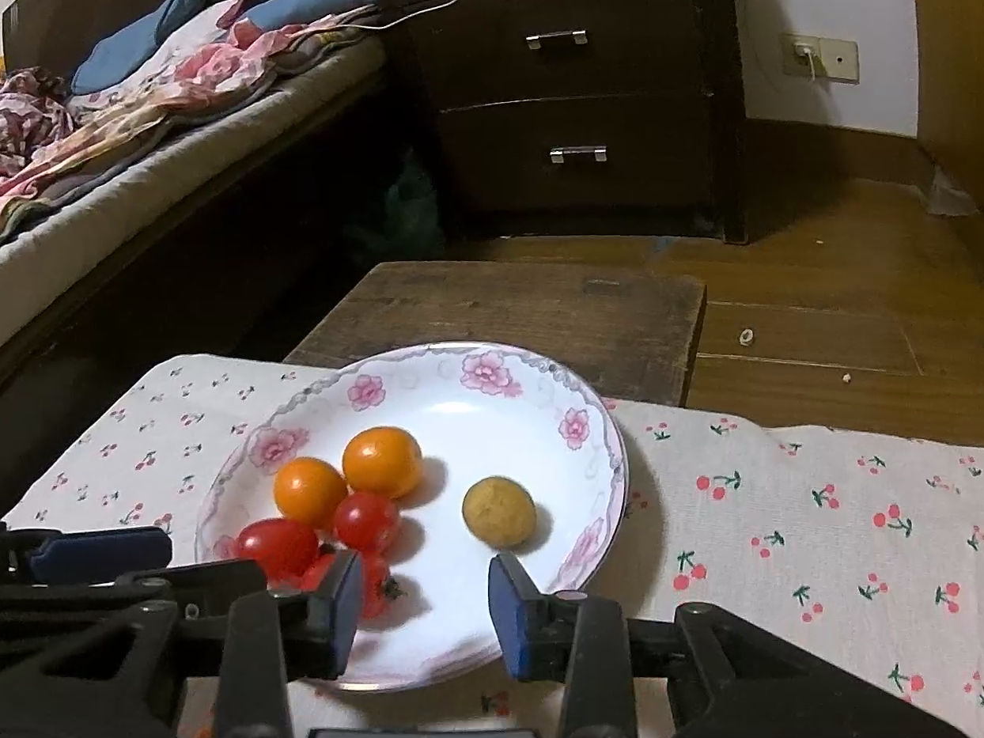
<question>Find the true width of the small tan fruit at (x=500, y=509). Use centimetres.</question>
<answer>approx. 2.6 centimetres</answer>
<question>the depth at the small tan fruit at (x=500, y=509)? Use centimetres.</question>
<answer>approx. 22.1 centimetres</answer>
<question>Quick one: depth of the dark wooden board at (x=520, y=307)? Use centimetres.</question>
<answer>approx. 39.8 centimetres</answer>
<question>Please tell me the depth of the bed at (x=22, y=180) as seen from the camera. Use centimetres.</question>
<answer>approx. 45.6 centimetres</answer>
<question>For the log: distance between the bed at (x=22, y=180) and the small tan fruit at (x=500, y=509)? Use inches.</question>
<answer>approx. 22.5 inches</answer>
